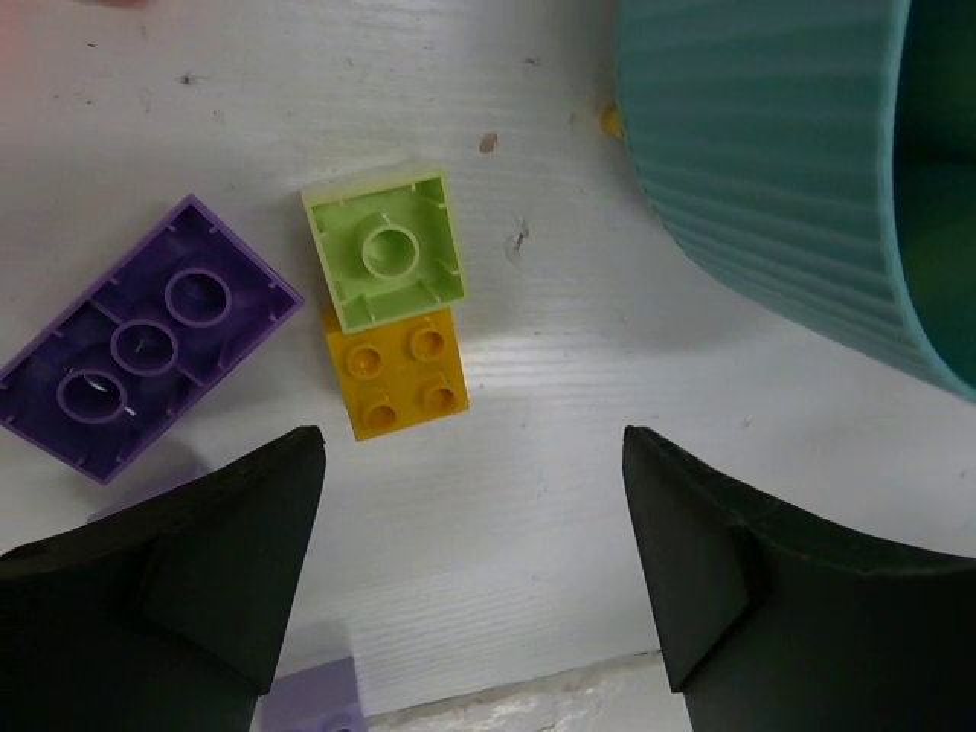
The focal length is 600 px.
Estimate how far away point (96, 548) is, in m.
0.076
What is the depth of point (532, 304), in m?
0.177
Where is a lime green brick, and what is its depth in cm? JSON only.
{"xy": [386, 249], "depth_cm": 13.9}
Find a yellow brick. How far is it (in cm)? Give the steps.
Pixel: (395, 371)
Edges: (338, 376), (459, 353)
Apparent size = √((459 − 338)² + (376 − 353)²) = 123 px
True size ≈ 3.1 cm
Distance from the camera = focal length × true size ÷ apparent size = 600 × 3.1 ÷ 123 = 15.1 cm
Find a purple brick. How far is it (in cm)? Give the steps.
Pixel: (145, 340)
Edges: (35, 444), (248, 247)
Apparent size = √((248 − 35)² + (444 − 247)²) = 290 px
True size ≈ 6.3 cm
Distance from the camera = focal length × true size ÷ apparent size = 600 × 6.3 ÷ 290 = 13.0 cm
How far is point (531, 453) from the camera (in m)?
0.200
